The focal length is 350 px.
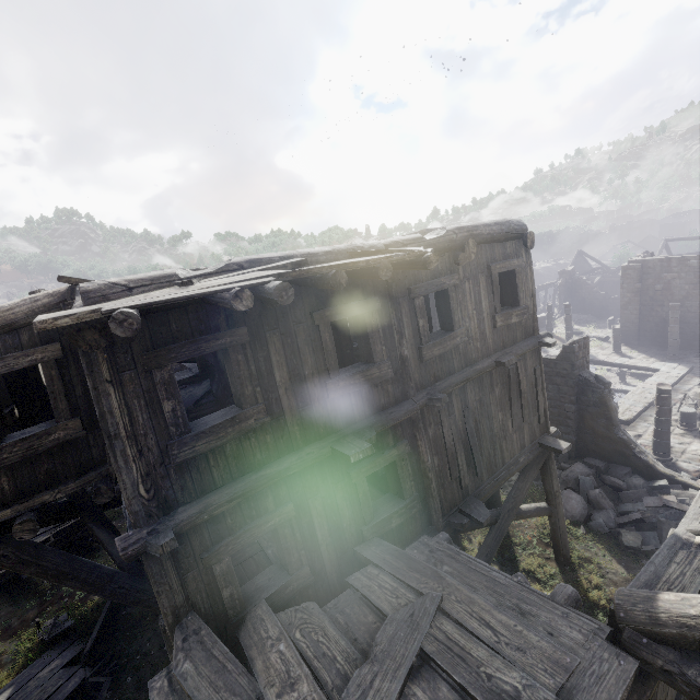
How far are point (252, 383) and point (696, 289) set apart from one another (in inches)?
1307

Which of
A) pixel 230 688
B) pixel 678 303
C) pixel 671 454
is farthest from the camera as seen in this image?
pixel 678 303

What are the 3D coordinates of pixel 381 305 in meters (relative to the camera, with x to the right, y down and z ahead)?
(0.55, -0.78, 6.20)

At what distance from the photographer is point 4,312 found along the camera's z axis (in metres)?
5.11

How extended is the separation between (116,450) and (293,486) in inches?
96.4

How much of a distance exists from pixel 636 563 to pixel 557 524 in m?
2.65

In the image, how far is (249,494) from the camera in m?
4.88

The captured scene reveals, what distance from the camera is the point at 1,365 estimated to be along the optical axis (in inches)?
201

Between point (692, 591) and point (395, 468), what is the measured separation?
4.01m

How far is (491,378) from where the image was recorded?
8.00 m

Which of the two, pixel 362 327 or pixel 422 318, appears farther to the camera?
pixel 422 318

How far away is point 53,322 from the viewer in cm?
325

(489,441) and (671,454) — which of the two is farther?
(671,454)

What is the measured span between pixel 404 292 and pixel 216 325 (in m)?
3.40

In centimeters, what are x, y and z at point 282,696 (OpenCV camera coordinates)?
(-68, 350, 354)

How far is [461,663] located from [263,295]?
426 centimetres

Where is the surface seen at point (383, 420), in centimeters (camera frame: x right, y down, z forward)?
(59, 124, 616)

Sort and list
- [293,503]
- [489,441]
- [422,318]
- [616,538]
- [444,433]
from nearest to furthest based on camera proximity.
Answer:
1. [293,503]
2. [422,318]
3. [444,433]
4. [489,441]
5. [616,538]

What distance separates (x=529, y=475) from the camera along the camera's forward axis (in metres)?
9.25

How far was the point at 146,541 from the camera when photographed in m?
4.12

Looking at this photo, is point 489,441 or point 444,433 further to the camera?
point 489,441

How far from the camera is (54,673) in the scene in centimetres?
830

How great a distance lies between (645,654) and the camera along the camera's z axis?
331 centimetres
